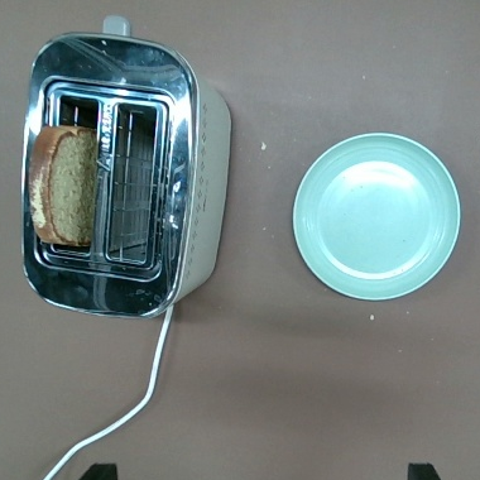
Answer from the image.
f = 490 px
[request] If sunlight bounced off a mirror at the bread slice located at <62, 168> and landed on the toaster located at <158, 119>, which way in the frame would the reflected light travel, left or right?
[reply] right
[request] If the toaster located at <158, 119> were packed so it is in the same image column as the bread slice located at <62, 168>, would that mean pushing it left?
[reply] yes
